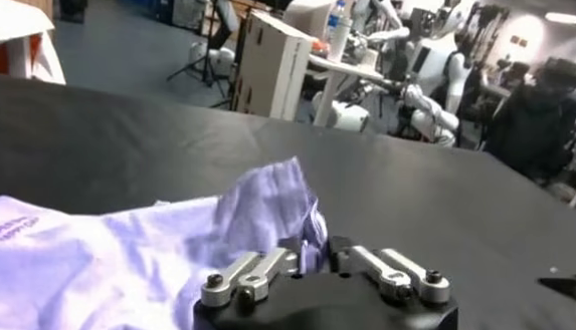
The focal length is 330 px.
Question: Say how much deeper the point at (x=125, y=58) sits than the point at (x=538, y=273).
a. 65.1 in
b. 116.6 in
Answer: b. 116.6 in

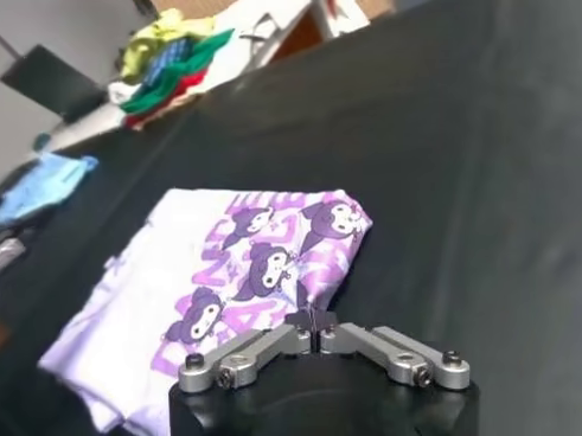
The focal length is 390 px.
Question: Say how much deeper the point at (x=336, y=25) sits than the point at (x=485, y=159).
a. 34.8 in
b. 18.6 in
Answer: a. 34.8 in

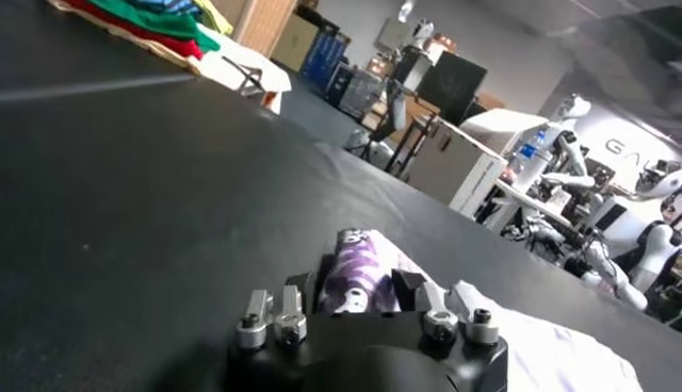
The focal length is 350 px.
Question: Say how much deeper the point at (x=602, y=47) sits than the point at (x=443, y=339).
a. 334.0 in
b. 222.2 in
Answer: b. 222.2 in

